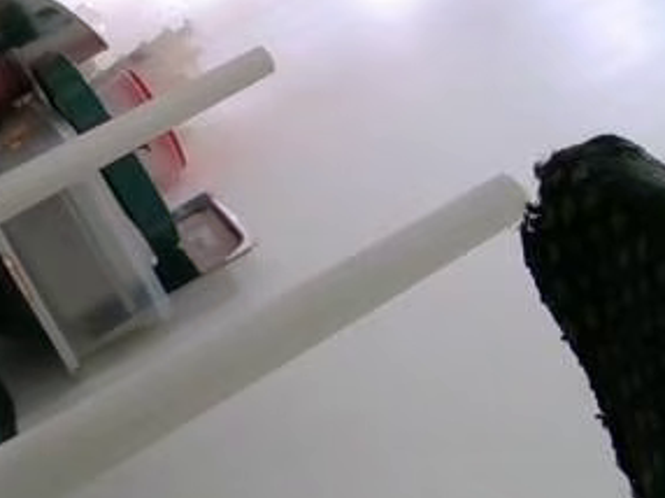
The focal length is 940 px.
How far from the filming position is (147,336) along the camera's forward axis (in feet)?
3.49

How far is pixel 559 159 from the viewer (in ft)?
0.33

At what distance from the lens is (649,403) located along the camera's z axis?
8.6 cm

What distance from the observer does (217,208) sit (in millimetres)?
1196

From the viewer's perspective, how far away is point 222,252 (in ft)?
3.83

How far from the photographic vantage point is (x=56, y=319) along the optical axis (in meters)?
1.02

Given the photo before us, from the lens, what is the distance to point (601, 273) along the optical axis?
92 millimetres
